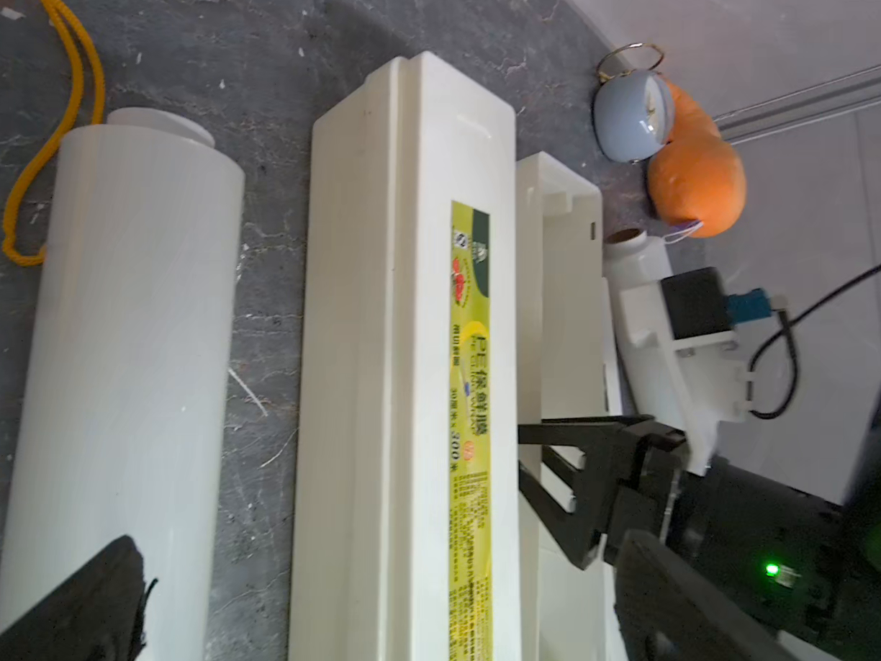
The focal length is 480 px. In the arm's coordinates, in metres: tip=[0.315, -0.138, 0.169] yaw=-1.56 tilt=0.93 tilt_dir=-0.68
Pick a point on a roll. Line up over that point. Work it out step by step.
Roll: pixel (120, 438)
Going straight down, the gripper lands at: (198, 495)
Offset right in the picture ≈ -0.027 m
Offset up in the picture ≈ 0.019 m
Picture right, in the arm's axes = (cos(yaw), sin(yaw)) = (cos(-1.56), sin(-1.56)) = (0.011, -1.000)
Picture up, in the arm's axes = (-sin(yaw), cos(yaw)) = (1.000, 0.011)
Move = offset right · picture right + offset up · picture up = -0.027 · (0.011, -1.000) + 0.019 · (1.000, 0.011) = (0.019, 0.027) m
New position = tip + move = (0.315, -0.138) + (0.019, 0.027) = (0.334, -0.111) m
Distance to move = √(0.019² + 0.027²) = 0.033 m
Lined up before the move (within 0.02 m)? 0.033 ≥ 0.02, so no
